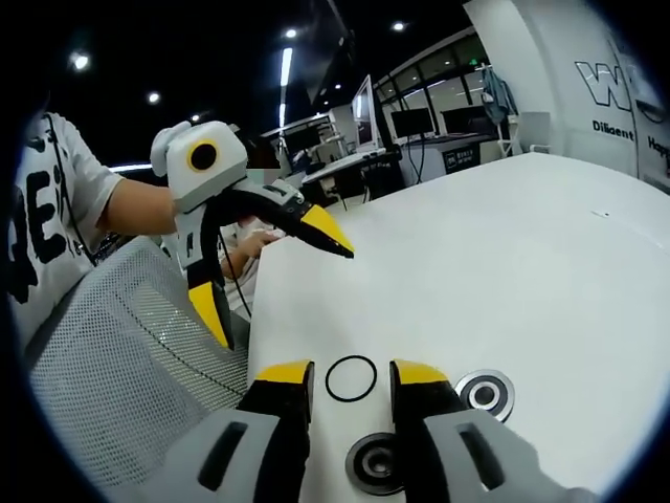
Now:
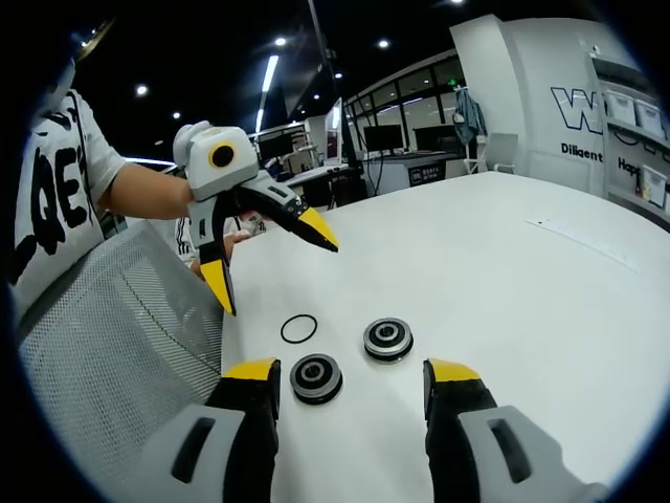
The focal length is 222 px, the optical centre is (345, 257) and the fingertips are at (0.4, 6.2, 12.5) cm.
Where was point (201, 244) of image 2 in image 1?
[189, 264]
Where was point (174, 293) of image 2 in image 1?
[187, 318]
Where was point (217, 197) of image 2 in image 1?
[206, 205]
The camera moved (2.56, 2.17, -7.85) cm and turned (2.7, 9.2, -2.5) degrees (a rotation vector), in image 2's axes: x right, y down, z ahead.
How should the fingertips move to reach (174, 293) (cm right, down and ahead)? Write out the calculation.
In image 1: (187, 318)
Lens distortion: too large to triangulate
Depth by eye ≈ 22.8 cm
Right of the camera ≈ -22.8 cm
Down from the camera ≈ 4.8 cm
Offset = (right, down, depth) - fingertips = (-22.8, 4.8, 22.8) - (0.4, 6.2, 12.5) = (-23.2, -1.4, 10.3) cm
Would closing now pinch that exact spot? no
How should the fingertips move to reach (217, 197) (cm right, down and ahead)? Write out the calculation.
In image 1: (206, 205)
Lens distortion: too large to triangulate
Depth by eye ≈ 19.8 cm
Right of the camera ≈ -13.4 cm
Down from the camera ≈ -6.3 cm
Offset = (right, down, depth) - fingertips = (-13.4, -6.3, 19.8) - (0.4, 6.2, 12.5) = (-13.8, -12.5, 7.3) cm
Would closing now pinch that exact spot? no
